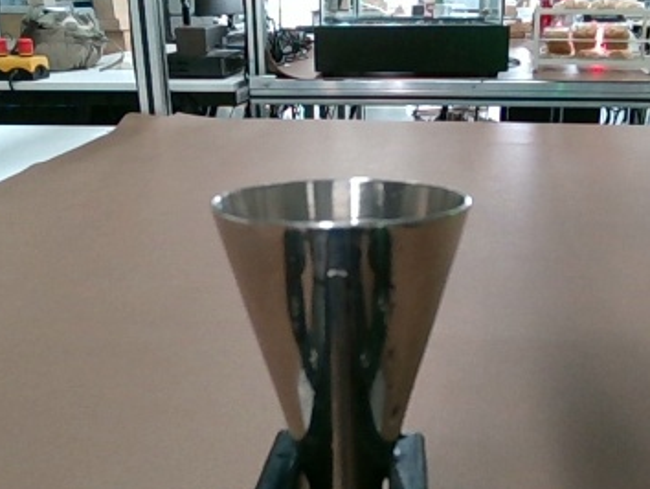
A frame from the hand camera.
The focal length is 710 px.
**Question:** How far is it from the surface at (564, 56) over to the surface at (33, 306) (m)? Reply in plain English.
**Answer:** The surface at (564, 56) and the surface at (33, 306) are 1.752 metres apart.

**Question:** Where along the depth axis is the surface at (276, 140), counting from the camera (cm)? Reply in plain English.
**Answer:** The estimated depth of the surface at (276, 140) from the camera is 103.5 centimetres.

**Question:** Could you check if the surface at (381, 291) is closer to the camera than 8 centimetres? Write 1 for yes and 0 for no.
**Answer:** 0

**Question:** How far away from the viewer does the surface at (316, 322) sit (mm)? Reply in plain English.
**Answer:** The surface at (316, 322) appears at a camera distance of 113 millimetres.

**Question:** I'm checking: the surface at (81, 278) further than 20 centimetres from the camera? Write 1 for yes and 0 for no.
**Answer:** 1

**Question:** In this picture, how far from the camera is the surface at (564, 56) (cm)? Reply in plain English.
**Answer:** The surface at (564, 56) lies at roughly 192.1 centimetres from the camera.

